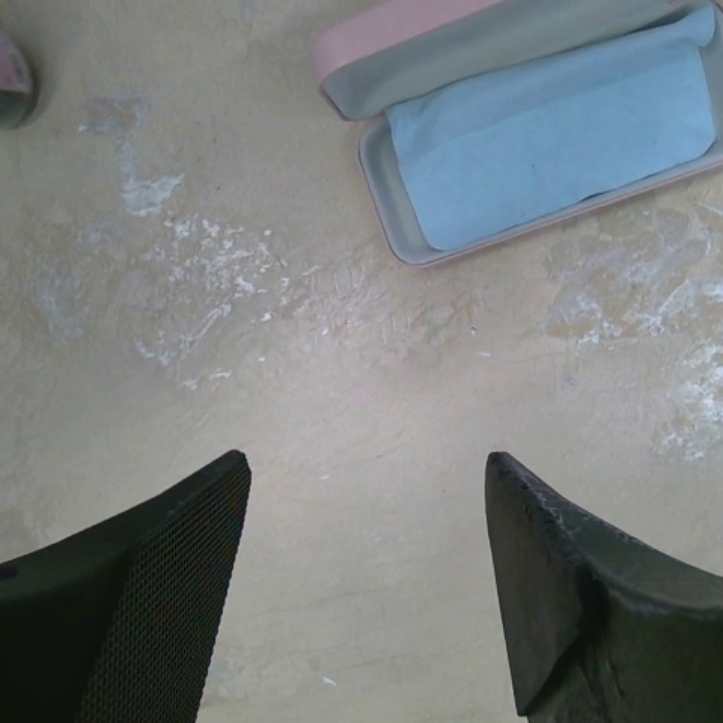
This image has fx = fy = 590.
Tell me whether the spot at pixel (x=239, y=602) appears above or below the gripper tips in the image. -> In the image, the spot at pixel (x=239, y=602) is below the gripper tips.
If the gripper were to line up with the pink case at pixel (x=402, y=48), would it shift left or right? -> From what I can see, right.
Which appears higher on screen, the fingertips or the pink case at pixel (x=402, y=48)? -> The pink case at pixel (x=402, y=48) is higher in the image.
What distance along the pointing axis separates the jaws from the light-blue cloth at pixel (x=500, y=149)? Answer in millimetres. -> Looks like 168 mm.
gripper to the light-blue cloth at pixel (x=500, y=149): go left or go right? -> From what I can see, right.
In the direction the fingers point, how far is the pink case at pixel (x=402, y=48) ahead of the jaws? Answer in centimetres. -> That'd be 12.6 cm.
